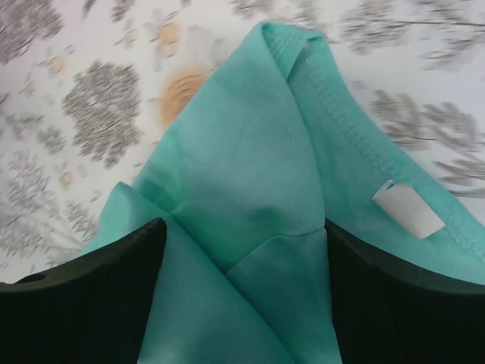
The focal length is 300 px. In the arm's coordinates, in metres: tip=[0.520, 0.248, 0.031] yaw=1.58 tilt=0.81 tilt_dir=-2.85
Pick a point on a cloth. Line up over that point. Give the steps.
Cloth: at (265, 157)
Going straight down, the gripper lands at: (240, 223)
Offset right in the picture ≈ 0.014 m
Offset up in the picture ≈ 0.033 m
Picture right, in the arm's axes = (cos(yaw), sin(yaw)) = (cos(1.58), sin(1.58)) = (-0.009, 1.000)
Picture up, in the arm's axes = (-sin(yaw), cos(yaw)) = (-1.000, -0.009)
Move = offset right · picture right + offset up · picture up = 0.014 · (-0.009, 1.000) + 0.033 · (-1.000, -0.009) = (-0.033, 0.014) m
New position = tip + move = (0.520, 0.248) + (-0.033, 0.014) = (0.487, 0.262) m
Length of the move = √((-0.033)² + 0.014²) = 0.036 m
Already lined up (within 0.02 m)? 0.036 ≥ 0.02, so no
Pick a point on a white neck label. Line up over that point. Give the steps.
White neck label: at (398, 199)
Going straight down, the gripper lands at: (240, 223)
Offset right in the picture ≈ 0.071 m
Offset up in the picture ≈ 0.015 m
Picture right, in the arm's axes = (cos(yaw), sin(yaw)) = (cos(1.58), sin(1.58)) = (-0.009, 1.000)
Picture up, in the arm's axes = (-sin(yaw), cos(yaw)) = (-1.000, -0.009)
Move = offset right · picture right + offset up · picture up = 0.071 · (-0.009, 1.000) + 0.015 · (-1.000, -0.009) = (-0.016, 0.071) m
New position = tip + move = (0.520, 0.248) + (-0.016, 0.071) = (0.504, 0.319) m
Length of the move = √((-0.016)² + 0.071²) = 0.073 m
Already lined up (within 0.02 m)? 0.073 ≥ 0.02, so no
